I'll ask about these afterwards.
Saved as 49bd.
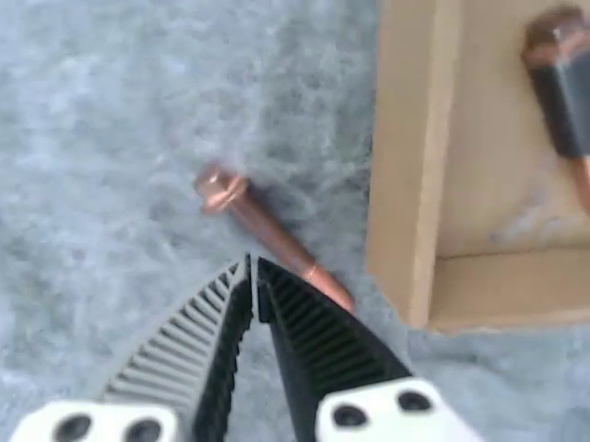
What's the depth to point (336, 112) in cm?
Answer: about 13.7cm
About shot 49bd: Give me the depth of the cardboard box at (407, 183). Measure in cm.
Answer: about 11.4cm
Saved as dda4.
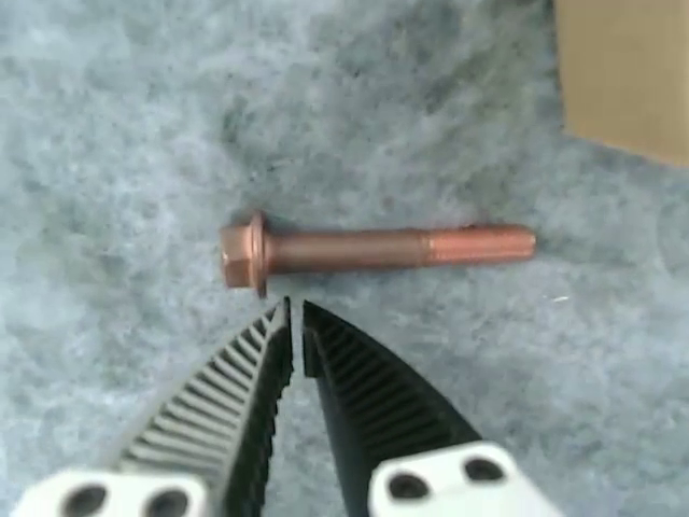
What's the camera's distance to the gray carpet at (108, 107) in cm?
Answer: about 11.6cm
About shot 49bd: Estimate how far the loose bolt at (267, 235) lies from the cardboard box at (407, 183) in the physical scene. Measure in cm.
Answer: about 5.0cm
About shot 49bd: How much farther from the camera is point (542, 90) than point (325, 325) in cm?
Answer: about 3.7cm
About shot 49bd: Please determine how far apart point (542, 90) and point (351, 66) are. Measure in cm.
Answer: about 6.2cm
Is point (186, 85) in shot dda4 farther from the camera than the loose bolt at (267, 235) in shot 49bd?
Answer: no
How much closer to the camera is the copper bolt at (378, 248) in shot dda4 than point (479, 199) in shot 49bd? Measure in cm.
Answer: 2.8cm
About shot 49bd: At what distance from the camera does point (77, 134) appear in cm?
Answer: about 13.2cm
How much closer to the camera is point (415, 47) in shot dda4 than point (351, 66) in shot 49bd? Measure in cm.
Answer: 2.1cm
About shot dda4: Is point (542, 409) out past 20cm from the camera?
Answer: no
